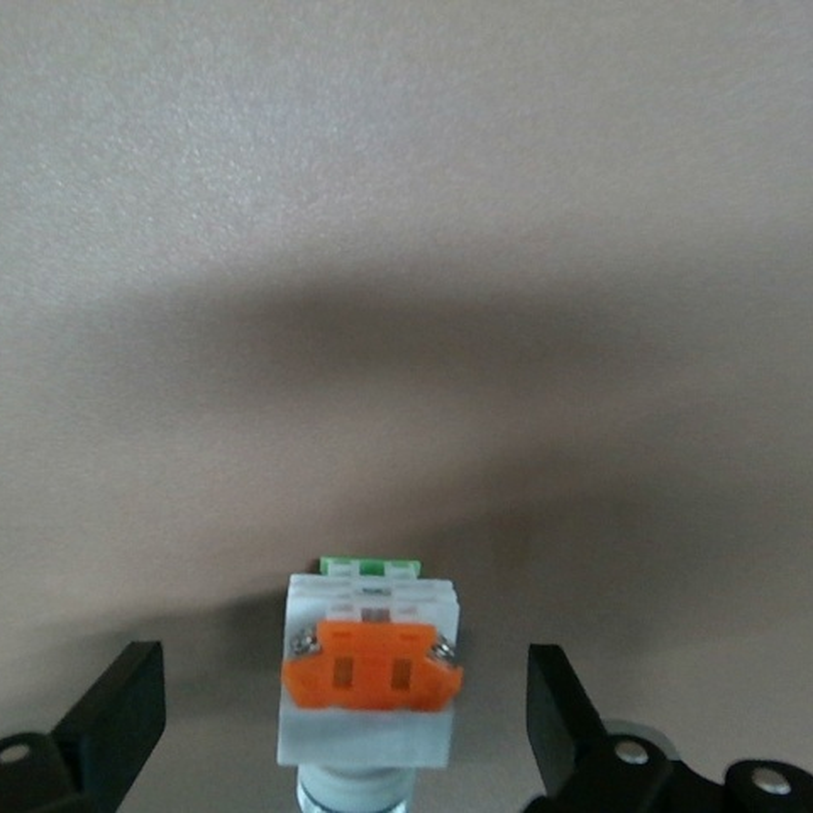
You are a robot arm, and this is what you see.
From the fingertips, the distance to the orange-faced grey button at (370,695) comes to 26 millimeters.
